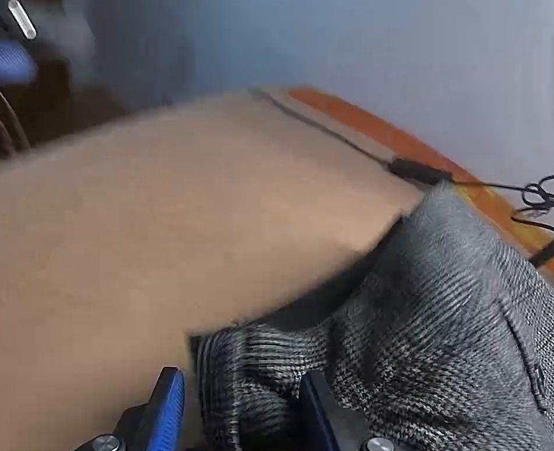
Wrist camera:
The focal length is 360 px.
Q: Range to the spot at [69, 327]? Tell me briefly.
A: The depth of the spot at [69, 327] is 0.194 m.
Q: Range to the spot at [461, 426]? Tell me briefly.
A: The depth of the spot at [461, 426] is 0.113 m.
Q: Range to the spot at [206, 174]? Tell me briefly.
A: The depth of the spot at [206, 174] is 0.336 m.
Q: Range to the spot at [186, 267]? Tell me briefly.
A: The depth of the spot at [186, 267] is 0.244 m.
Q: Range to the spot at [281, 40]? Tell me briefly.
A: The depth of the spot at [281, 40] is 0.569 m.
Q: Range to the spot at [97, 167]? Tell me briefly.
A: The depth of the spot at [97, 167] is 0.338 m.
